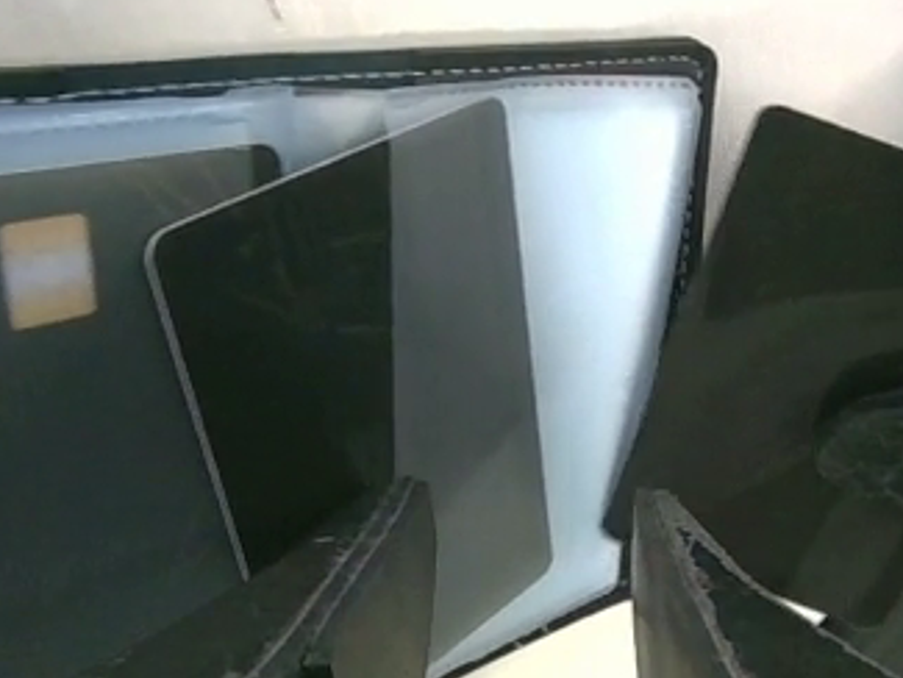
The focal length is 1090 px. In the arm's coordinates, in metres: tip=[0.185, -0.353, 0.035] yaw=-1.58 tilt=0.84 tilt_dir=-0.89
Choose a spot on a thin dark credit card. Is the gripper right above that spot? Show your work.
Thin dark credit card: pixel (1, 495)
Spot straight below the gripper: (450, 455)
Error right in the picture ≈ -0.061 m
Error up in the picture ≈ 0.014 m, ignoring height (the point only appears below the landing spot because of the viewpoint)
Picture right, in the arm's axes = (cos(yaw), sin(yaw)) = (cos(-1.58), sin(-1.58)) = (-0.009, -1.000)
Picture up, in the arm's axes = (-sin(yaw), cos(yaw)) = (1.000, -0.009)
Move = error right × picture right + error up × picture up = -0.061 × (-0.009, -1.000) + 0.014 × (1.000, -0.009) = (0.015, 0.061) m
New position = tip + move = (0.185, -0.353) + (0.015, 0.061) = (0.200, -0.292) m
Distance to move = √(0.015² + 0.061²) = 0.063 m
Lined up (within 0.02 m)? 0.063 ≥ 0.02, so no
